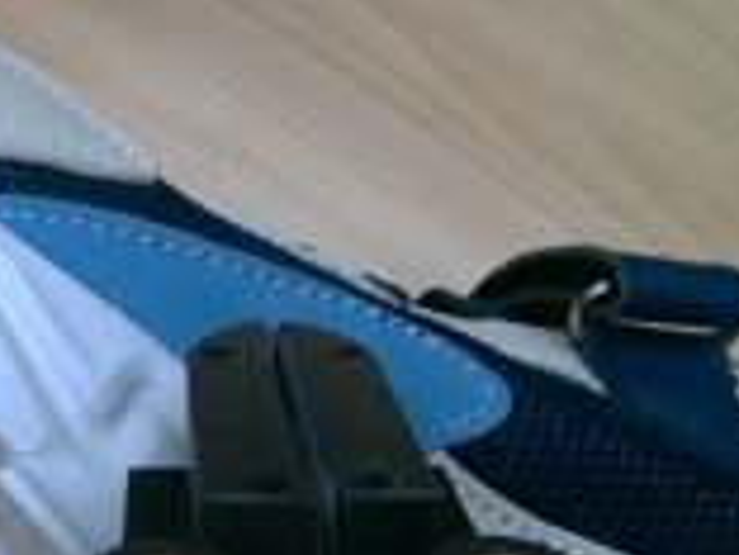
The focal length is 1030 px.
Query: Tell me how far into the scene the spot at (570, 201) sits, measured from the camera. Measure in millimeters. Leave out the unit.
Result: 249
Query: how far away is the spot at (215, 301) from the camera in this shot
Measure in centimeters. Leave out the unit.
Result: 12.3
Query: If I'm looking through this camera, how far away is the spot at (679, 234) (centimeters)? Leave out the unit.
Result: 25.3
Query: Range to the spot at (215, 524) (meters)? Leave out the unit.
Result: 0.075
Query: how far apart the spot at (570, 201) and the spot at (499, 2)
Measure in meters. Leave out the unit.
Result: 0.056
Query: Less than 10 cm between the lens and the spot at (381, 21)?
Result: no
